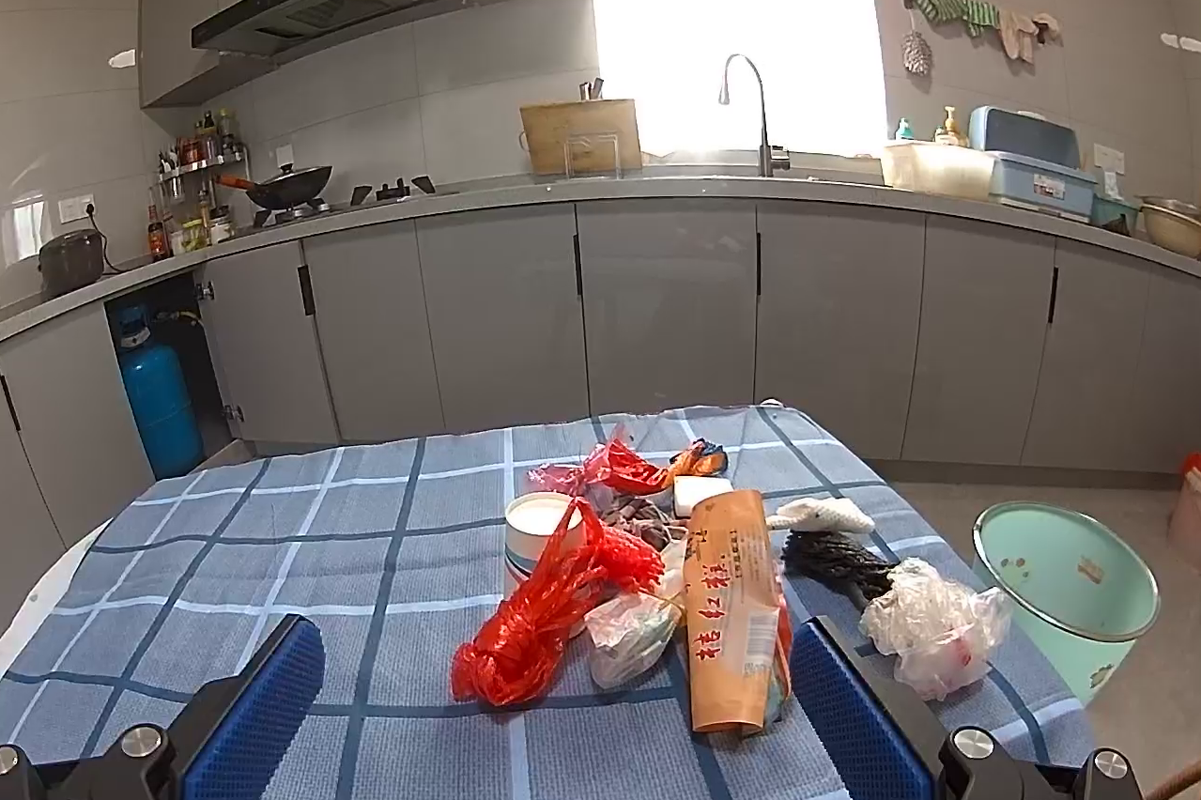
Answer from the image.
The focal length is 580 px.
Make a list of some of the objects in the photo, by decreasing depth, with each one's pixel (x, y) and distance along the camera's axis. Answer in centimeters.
black wok: [290, 189], 163.1 cm
blue gas cylinder: [154, 382], 156.0 cm
wooden cutting board: [598, 133], 155.9 cm
red plastic bag: [612, 463], 51.7 cm
white round container: [531, 519], 37.4 cm
brown paper bag: [732, 602], 34.2 cm
clear plastic bag: [628, 633], 33.0 cm
red plastic bag: [516, 655], 32.6 cm
clear plastic bag: [942, 633], 26.4 cm

